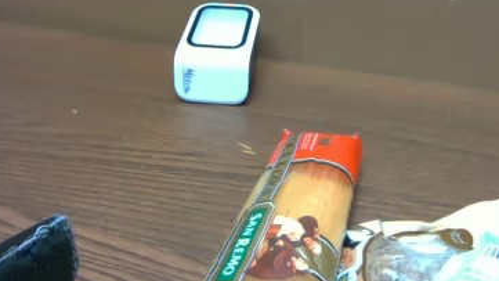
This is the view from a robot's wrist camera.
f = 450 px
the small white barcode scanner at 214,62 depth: 520 millimetres.
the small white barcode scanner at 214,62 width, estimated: 94 millimetres.
